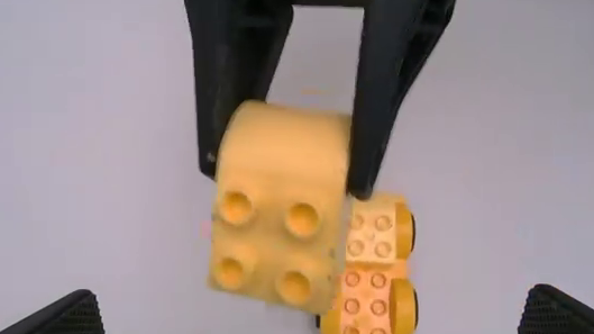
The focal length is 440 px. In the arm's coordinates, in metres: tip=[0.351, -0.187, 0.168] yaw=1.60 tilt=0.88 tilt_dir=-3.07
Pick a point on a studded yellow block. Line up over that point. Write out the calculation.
Studded yellow block: at (280, 215)
Where the gripper would land: (314, 314)
Gap right in the image ≈ -0.007 m
Gap up in the image ≈ 0.021 m
Image right, in the arm's axes = (cos(yaw), sin(yaw)) = (cos(1.60), sin(1.60)) = (-0.029, 1.000)
Image up, in the arm's axes = (-sin(yaw), cos(yaw)) = (-1.000, -0.029)
Move = gap right × image right + gap up × image up = -0.007 × (-0.029, 1.000) + 0.021 × (-1.000, -0.029) = (-0.021, -0.008) m
New position = tip + move = (0.351, -0.187) + (-0.021, -0.008) = (0.330, -0.195) m
Distance to move = √((-0.021)² + (-0.008)²) = 0.022 m
Lined up before the move (within 0.02 m)? 0.022 ≥ 0.02, so no
